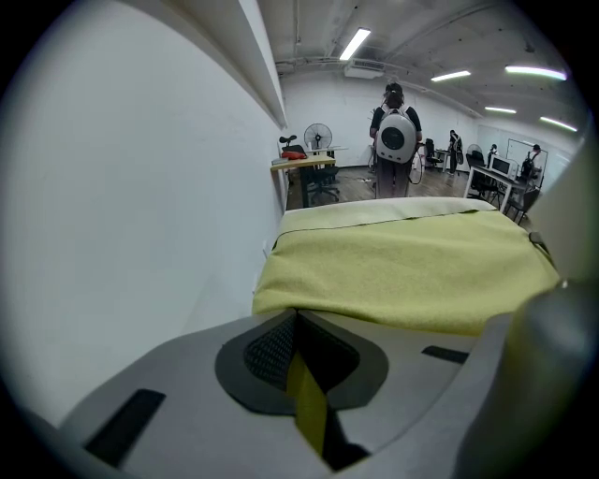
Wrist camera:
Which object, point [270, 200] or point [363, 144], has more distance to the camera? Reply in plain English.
Checking point [270, 200] against point [363, 144], the farther from the camera turns out to be point [363, 144].

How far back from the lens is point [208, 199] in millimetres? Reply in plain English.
The distance from the camera to point [208, 199] is 346 mm.

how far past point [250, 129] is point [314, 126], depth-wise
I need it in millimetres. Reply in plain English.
The depth gap between point [250, 129] and the farther point [314, 126] is 2531 mm.

